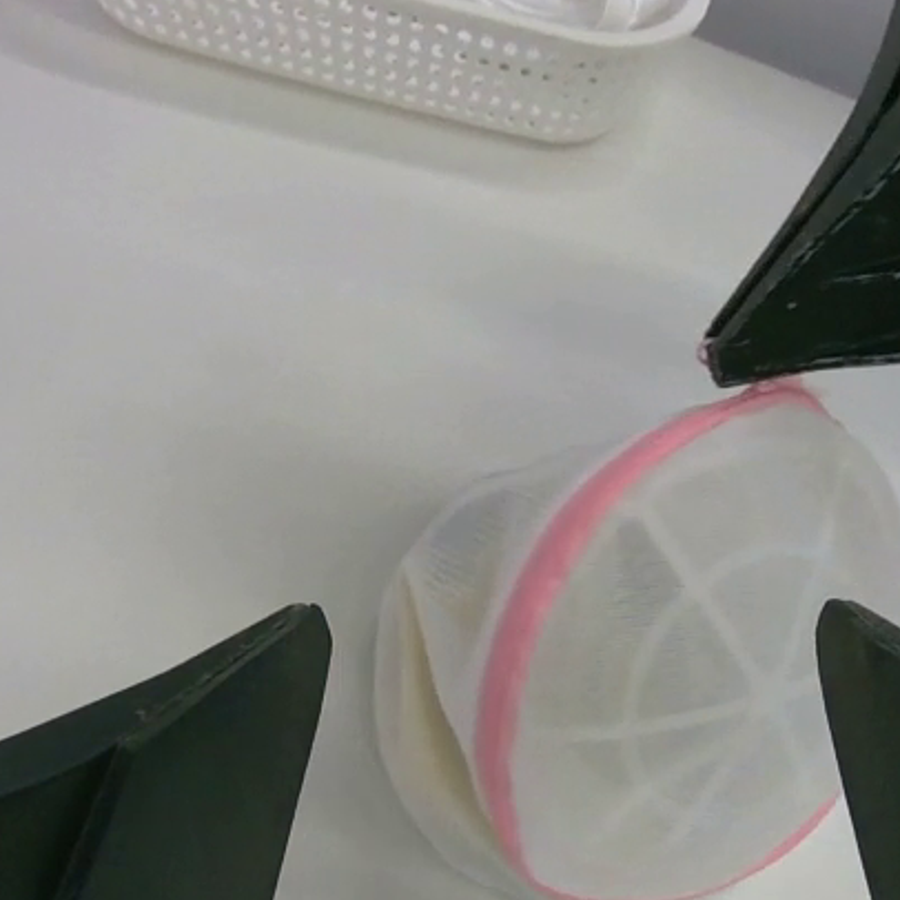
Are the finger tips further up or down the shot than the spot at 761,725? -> The finger tips are further up in the shot.
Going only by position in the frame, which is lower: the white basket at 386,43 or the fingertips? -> In the frame, the fingertips appear lower than the white basket at 386,43.
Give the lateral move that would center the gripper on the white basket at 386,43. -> My estimate is 0.093 metres to the left.
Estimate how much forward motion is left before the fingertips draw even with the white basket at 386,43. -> Looks like 0.377 metres.
